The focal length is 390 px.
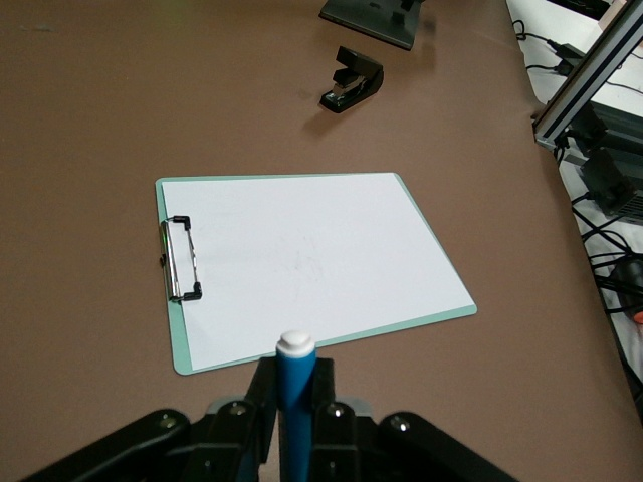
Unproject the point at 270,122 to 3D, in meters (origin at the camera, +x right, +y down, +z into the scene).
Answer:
(-0.074, -0.168, 0.540)

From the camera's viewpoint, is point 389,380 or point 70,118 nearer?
point 389,380

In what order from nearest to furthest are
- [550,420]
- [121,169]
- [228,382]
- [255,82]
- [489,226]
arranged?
[228,382] < [550,420] < [121,169] < [489,226] < [255,82]

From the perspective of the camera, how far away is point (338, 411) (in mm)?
117

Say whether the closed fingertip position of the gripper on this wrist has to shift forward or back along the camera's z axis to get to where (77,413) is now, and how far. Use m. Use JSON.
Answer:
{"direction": "forward", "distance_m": 0.104}

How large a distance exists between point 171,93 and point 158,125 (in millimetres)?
73

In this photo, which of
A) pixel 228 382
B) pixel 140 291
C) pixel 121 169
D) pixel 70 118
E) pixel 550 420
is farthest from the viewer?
pixel 70 118

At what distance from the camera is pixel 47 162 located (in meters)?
0.397

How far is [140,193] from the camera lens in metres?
0.403

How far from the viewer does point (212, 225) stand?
39.8 cm

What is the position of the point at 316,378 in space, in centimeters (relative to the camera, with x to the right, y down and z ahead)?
(-0.3, 4.9, 14.1)

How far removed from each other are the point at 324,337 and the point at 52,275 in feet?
0.779

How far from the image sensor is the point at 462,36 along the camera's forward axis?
98.8 centimetres

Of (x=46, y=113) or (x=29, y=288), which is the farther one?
(x=46, y=113)

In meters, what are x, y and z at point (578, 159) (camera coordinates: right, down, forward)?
(0.483, -0.159, 0.731)

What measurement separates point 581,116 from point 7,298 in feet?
3.109

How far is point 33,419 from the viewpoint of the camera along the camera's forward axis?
0.259m

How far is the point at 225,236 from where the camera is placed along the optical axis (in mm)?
393

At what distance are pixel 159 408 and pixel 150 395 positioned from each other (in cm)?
1.2

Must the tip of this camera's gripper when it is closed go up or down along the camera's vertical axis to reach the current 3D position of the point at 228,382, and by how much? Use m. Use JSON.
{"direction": "down", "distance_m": 0.051}

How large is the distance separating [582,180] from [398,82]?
37.4 centimetres

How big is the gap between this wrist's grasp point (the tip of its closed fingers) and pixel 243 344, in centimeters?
17.6

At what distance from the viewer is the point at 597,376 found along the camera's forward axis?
16.11 inches

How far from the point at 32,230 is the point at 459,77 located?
2.601ft

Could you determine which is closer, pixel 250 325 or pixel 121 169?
pixel 250 325

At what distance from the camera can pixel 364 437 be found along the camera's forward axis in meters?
0.112

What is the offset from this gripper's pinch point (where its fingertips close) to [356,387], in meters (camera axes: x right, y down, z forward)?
(0.038, 0.064, 0.168)
